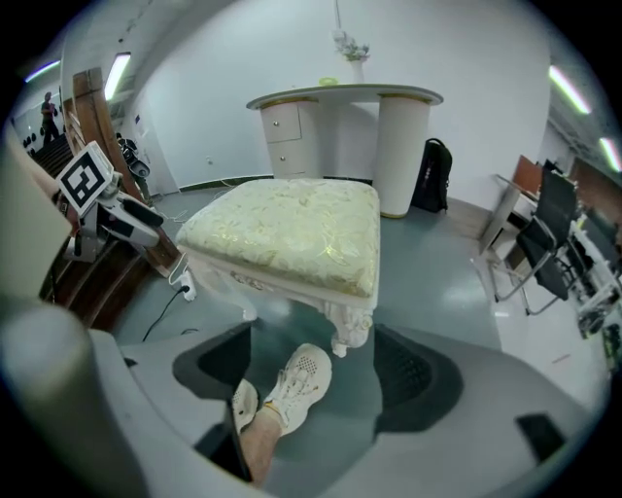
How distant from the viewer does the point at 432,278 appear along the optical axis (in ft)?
1.898

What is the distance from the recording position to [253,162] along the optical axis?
142.9 cm

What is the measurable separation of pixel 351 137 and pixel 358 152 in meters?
0.140

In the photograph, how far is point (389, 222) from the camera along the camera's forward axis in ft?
2.930

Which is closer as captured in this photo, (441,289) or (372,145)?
(441,289)

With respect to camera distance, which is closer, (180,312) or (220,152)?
(180,312)

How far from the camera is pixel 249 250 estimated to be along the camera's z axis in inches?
7.06

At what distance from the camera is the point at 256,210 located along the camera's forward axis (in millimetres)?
226

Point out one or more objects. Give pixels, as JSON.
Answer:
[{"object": "black bag", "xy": [432, 175]}, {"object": "stool", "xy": [292, 233]}]

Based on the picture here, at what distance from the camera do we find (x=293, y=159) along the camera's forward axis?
88.8 cm

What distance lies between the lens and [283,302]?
0.586 m

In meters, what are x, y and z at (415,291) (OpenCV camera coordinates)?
(0.452, 0.184, 0.549)

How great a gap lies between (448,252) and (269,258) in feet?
3.240

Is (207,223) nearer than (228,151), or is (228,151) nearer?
(207,223)

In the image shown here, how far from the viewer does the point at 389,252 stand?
0.715m

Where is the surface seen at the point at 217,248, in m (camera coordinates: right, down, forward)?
(-0.139, -0.001, 0.193)

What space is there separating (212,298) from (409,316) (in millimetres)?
897

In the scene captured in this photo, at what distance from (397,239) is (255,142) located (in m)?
1.586
